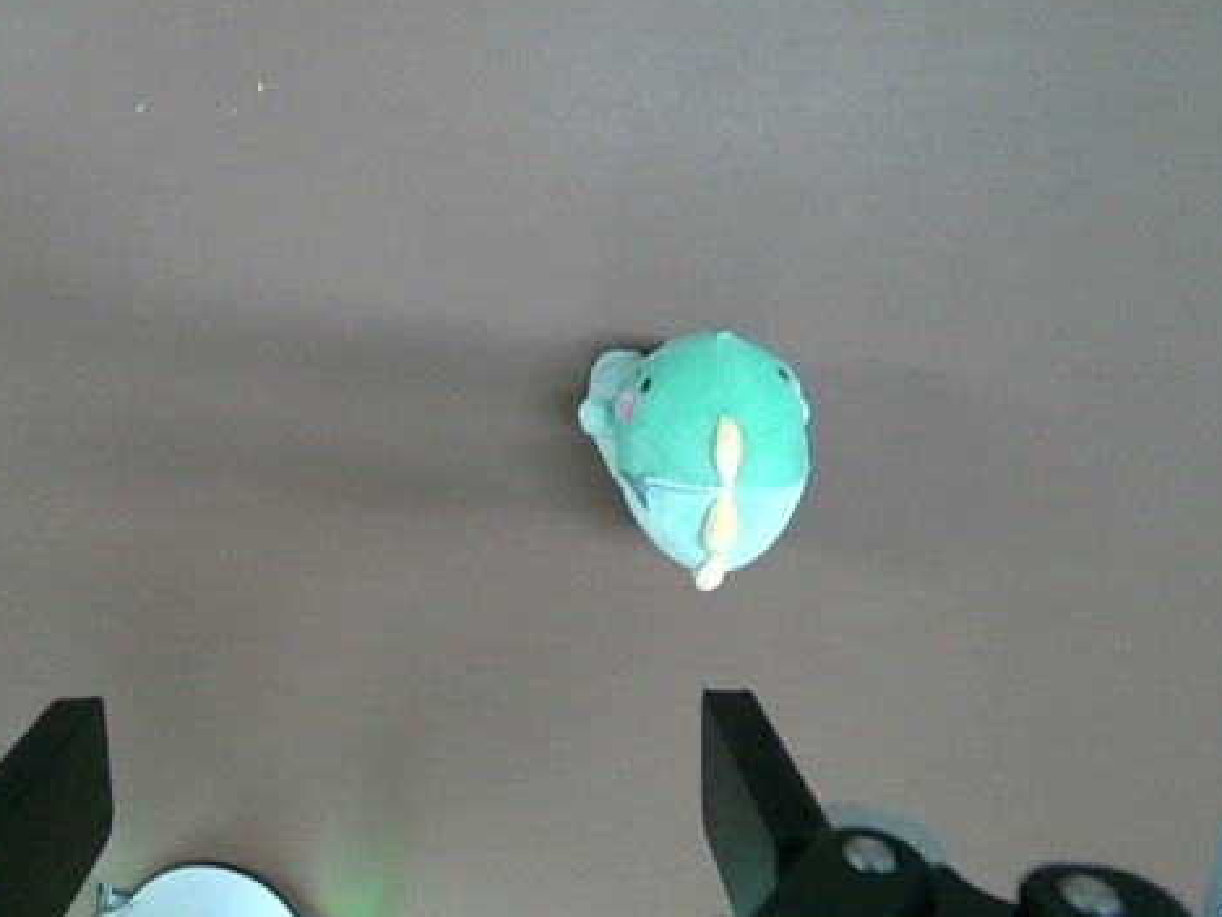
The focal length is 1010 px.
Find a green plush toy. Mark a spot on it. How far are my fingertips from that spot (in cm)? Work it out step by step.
Where the fingertips would meet: at (406, 712), depth ≈ 16.4 cm
Green plush toy: at (694, 425), depth ≈ 47.5 cm
Ahead = object depth - fingertip depth = 47.5 - 16.4 = 31.1 cm
Right of the fingertips ≈ 11.5 cm
Down from the fingertips ≈ -2.2 cm
Distance = sqrt(ahead^2 + right^2 + down^2) = sqrt(31.1^2 + 11.5^2 + (-2.2)^2) = 33.2 cm
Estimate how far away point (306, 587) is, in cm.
70.0
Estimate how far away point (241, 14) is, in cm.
64.3
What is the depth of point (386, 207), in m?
0.654
